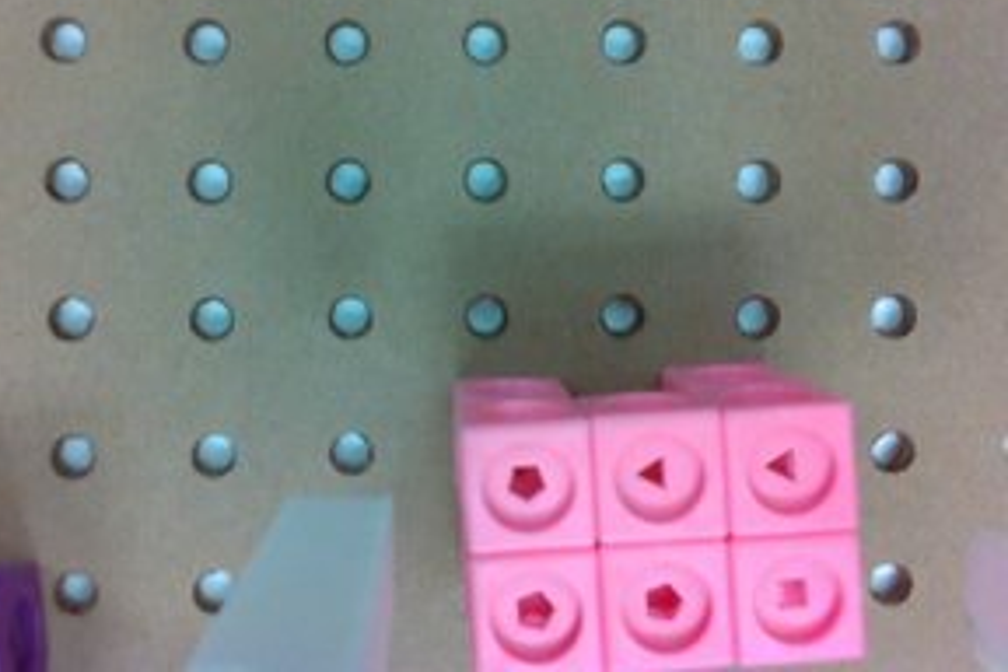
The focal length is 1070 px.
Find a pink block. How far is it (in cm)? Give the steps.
Location: (796, 586)
Opposite edges: (736, 604), (859, 596)
Apparent span = sqrt((859 - 736)**2 + (604 - 596)**2) = 123 px
True span ~ 1.9 cm
Depth = focal length * true span / apparent span = 1070 * 1.9 / 123 = 16.5 cm
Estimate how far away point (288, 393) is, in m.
0.198
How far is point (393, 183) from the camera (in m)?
0.197
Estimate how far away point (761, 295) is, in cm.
20.0
